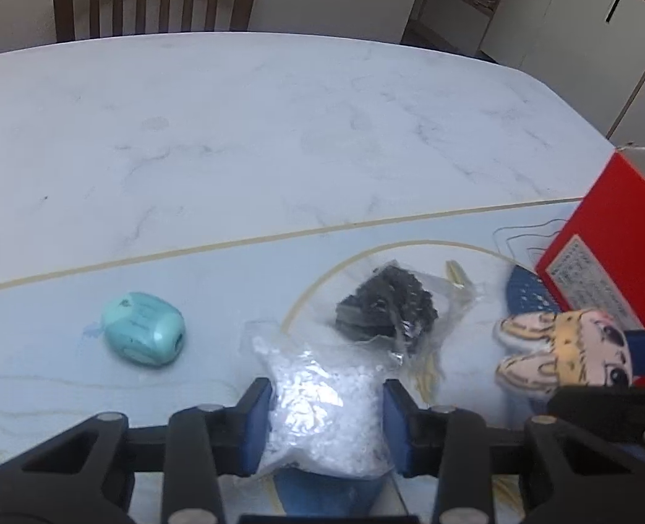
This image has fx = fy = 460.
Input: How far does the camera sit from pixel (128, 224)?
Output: 0.247 meters.
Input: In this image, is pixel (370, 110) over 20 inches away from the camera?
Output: No.
